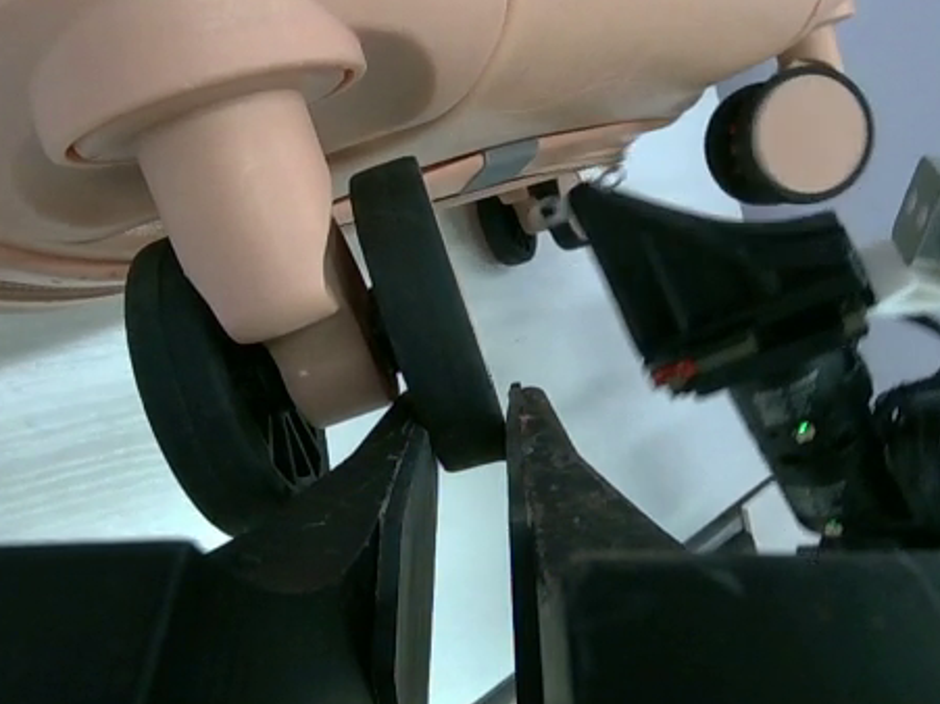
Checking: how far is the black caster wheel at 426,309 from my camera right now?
around 5.0 inches
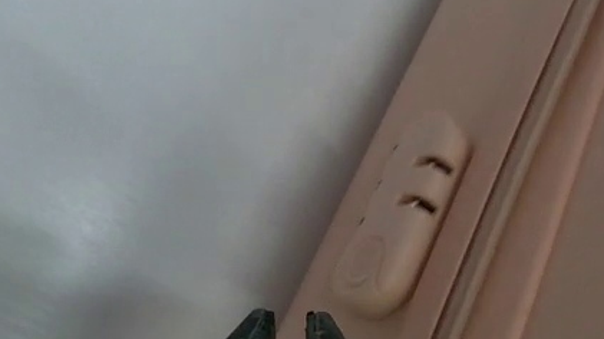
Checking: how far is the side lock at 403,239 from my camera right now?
around 7.1 inches
